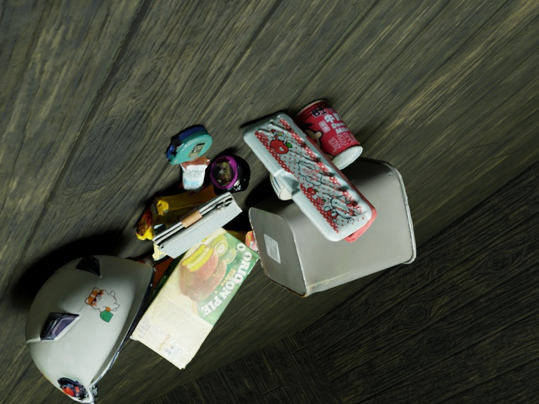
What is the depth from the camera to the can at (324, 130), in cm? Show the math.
Edges: (305, 106), (355, 159)
Actual span parallel to the image plane ≈ 10.9 cm
Span in the image = √((355 − 305)² + (159 − 106)²) = 73 px
Focal length ≈ 610 px
Depth = focal length × actual span ÷ span in the image = 610 × 10.9 ÷ 73 = 91.1 cm
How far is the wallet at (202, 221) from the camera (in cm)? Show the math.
Edges: (154, 251), (234, 198)
Actual span parallel to the image plane ≈ 14.1 cm
Span in the image = √((234 − 154)² + (251 − 198)²) = 96 px
Depth = focal length × actual span ÷ span in the image = 610 × 14.1 ÷ 96 = 89.6 cm
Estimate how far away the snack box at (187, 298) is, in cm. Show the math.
Edges: (236, 232), (156, 353)
Actual span parallel to the image plane ≈ 25.1 cm
Span in the image = √((236 − 156)² + (353 − 232)²) = 145 px
Depth = focal length × actual span ÷ span in the image = 610 × 25.1 ÷ 145 = 105.6 cm
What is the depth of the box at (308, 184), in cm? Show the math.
Edges: (257, 120), (360, 235)
Actual span parallel to the image plane ≈ 21.5 cm
Span in the image = √((360 − 257)² + (235 − 120)²) = 154 px
Depth = focal length × actual span ÷ span in the image = 610 × 21.5 ÷ 154 = 85.2 cm
